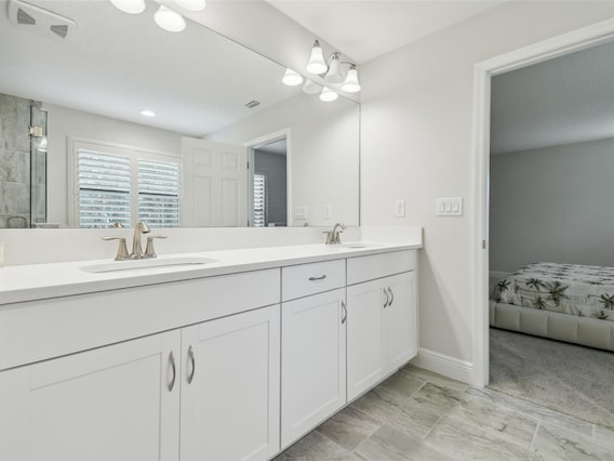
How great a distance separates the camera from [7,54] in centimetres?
113

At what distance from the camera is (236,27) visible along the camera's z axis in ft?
5.75

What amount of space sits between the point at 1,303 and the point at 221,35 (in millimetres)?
1565

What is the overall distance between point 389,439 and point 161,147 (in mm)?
1750

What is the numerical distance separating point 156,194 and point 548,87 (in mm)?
3509

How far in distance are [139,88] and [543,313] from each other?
3.33m

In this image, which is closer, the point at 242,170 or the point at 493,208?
the point at 242,170

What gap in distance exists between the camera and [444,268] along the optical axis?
6.78 ft

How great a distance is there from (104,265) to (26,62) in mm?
793

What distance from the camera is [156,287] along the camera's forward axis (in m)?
0.93

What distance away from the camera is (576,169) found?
485 centimetres

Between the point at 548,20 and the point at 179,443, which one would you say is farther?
the point at 548,20

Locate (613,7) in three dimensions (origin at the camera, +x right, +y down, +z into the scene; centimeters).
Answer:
(147, -107, 148)

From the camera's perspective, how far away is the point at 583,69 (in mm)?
2575

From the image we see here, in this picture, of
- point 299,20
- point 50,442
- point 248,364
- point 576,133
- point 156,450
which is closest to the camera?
point 50,442

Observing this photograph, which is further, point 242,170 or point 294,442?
point 242,170

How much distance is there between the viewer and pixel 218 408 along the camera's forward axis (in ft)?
3.47

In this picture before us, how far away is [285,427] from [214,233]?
99 centimetres

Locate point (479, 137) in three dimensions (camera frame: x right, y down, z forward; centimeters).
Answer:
(106, -56, 189)

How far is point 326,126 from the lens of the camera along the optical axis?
7.78 ft

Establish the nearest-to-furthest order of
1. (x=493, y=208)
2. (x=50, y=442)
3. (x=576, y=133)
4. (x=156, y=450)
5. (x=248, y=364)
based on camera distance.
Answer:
1. (x=50, y=442)
2. (x=156, y=450)
3. (x=248, y=364)
4. (x=576, y=133)
5. (x=493, y=208)

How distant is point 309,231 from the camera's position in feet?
7.36

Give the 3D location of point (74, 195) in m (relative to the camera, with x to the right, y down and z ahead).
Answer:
(-0.93, -0.14, 1.27)
